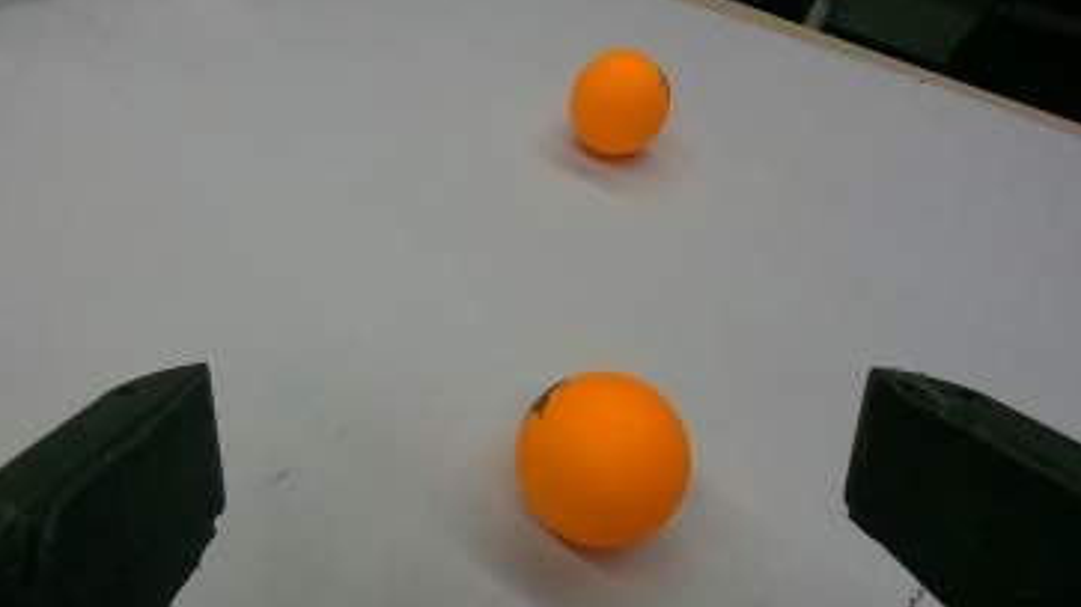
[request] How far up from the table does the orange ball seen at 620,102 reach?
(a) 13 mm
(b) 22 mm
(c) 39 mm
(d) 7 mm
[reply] c
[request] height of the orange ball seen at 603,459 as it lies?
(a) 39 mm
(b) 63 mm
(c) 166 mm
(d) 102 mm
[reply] a
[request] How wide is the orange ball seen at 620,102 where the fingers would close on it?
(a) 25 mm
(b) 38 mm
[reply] b
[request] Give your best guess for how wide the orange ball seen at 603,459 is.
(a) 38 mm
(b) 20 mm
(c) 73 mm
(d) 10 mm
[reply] a
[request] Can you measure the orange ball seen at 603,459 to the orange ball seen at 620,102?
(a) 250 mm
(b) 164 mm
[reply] b
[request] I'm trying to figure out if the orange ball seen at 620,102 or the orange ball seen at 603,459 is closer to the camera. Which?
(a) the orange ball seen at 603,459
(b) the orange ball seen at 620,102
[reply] a
